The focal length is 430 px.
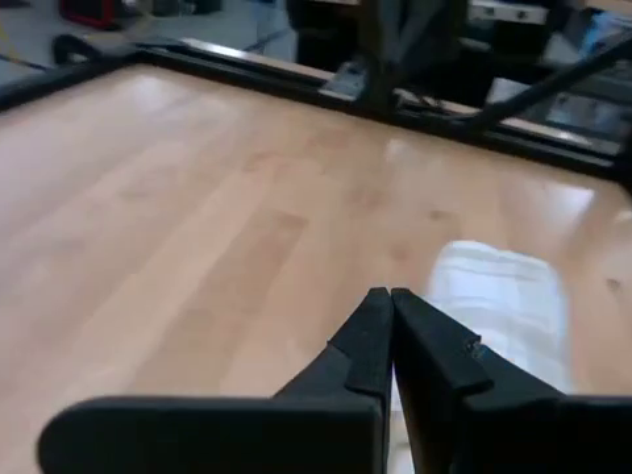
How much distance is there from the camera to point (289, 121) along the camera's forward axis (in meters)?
0.57

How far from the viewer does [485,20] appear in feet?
0.94

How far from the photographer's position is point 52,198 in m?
0.37

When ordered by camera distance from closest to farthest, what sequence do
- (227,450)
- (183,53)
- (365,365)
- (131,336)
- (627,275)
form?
(227,450) → (365,365) → (131,336) → (627,275) → (183,53)

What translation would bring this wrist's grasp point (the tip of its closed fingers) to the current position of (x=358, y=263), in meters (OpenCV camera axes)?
(0.017, 0.002, 0.247)

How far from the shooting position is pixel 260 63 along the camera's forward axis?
700 mm

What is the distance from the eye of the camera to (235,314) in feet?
0.97

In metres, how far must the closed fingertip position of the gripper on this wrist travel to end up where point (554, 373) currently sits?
0.15

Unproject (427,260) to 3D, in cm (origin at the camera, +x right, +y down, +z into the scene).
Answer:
(9.9, 2.0, 37.0)

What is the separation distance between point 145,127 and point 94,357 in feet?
1.06

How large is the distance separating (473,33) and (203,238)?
25.7 cm

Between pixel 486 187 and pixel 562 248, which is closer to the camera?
pixel 562 248

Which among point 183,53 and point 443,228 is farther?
point 183,53

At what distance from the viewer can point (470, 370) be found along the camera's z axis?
0.06 m

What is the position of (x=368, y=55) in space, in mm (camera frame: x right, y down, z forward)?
(33, -113, 265)

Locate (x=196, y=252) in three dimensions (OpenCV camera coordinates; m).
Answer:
(-0.092, 0.012, 0.340)

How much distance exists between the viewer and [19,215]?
0.35m

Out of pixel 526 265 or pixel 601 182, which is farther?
pixel 601 182

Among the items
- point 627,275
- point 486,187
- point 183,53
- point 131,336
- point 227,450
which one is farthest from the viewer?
point 183,53

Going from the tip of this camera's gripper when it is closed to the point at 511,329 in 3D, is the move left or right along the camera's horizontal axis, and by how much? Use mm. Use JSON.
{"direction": "right", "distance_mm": 87}

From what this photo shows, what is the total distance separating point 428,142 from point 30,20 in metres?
4.42

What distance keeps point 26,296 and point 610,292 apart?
18.08 inches

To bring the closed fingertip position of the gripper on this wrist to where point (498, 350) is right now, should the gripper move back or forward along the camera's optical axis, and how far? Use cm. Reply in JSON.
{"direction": "forward", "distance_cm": 10.0}

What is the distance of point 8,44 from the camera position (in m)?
3.26

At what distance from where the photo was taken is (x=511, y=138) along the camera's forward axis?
0.59m

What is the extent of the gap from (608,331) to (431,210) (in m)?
0.20

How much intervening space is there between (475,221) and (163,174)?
1.040 ft
